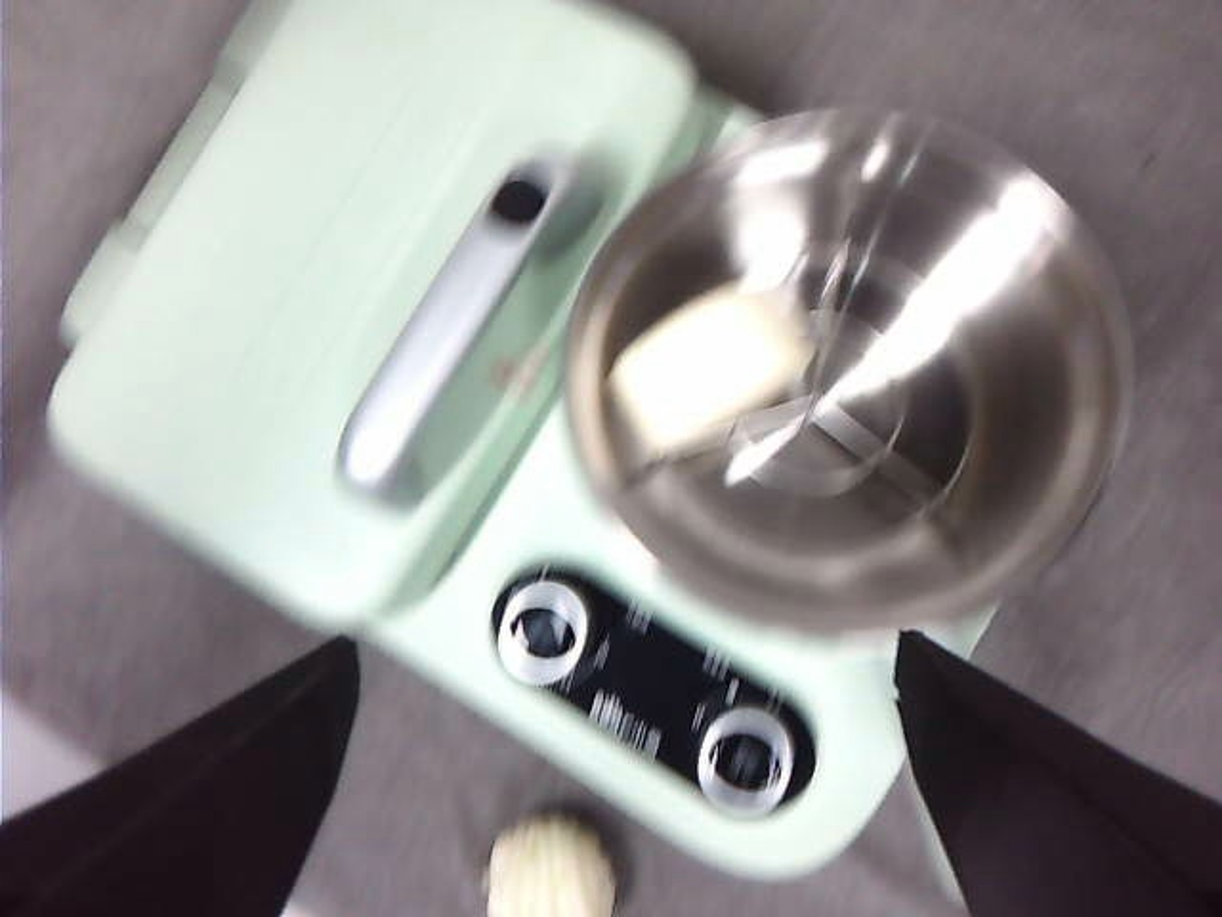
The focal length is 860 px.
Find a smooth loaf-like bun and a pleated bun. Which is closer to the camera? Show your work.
Smooth loaf-like bun: pixel (707, 365), depth ≈ 25.5 cm
Pleated bun: pixel (550, 870), depth ≈ 35.1 cm
Comparison: 25.5 < 35.1
Answer: smooth loaf-like bun
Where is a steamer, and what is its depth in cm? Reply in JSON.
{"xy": [993, 480], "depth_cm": 25.2}
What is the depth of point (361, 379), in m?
0.308
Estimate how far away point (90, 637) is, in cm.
41.5
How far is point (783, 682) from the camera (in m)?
0.319
